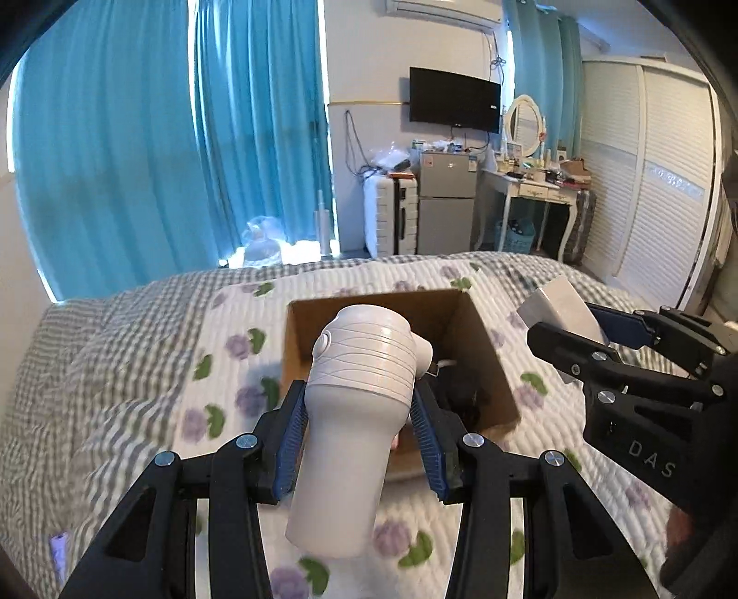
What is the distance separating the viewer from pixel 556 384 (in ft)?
1.099

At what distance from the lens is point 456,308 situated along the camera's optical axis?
1.178 ft

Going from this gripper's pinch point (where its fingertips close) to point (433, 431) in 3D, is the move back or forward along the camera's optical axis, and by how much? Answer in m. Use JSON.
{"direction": "back", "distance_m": 0.047}

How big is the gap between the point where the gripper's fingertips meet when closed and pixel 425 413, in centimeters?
4.3

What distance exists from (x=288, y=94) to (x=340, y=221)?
109.8 cm

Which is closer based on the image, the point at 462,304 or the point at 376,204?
the point at 462,304

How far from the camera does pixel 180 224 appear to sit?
1370 mm

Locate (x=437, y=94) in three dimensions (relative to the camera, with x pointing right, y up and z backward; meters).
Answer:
(0.554, 1.547, -1.484)

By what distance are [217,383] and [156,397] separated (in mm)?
94

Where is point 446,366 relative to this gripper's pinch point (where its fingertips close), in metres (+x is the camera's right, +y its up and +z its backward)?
(0.107, -0.026, -0.195)

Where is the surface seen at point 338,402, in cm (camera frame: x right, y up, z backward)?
(-0.7, -3.0, -9.6)

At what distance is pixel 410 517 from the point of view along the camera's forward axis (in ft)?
0.813

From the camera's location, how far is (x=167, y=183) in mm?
1185

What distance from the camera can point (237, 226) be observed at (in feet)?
6.741

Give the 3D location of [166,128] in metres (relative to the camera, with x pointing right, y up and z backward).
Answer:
(-1.091, 1.070, -1.073)

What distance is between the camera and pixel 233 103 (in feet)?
4.834

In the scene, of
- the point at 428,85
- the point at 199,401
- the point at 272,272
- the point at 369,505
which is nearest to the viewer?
the point at 369,505

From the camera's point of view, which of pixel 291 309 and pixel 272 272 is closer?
pixel 291 309

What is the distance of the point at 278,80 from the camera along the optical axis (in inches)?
56.36

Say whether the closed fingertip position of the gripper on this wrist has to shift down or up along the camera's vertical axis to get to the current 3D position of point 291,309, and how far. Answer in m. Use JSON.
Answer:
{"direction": "up", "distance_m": 0.042}

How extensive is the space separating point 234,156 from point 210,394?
202.5 cm

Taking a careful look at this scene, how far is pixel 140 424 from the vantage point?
25.1 centimetres

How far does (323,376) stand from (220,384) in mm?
304

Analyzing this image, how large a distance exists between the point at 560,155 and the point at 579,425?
2.569 m

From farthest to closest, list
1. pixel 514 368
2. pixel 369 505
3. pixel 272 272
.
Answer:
pixel 272 272 → pixel 514 368 → pixel 369 505

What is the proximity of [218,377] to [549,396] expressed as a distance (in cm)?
46.2

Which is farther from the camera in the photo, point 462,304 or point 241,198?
point 241,198
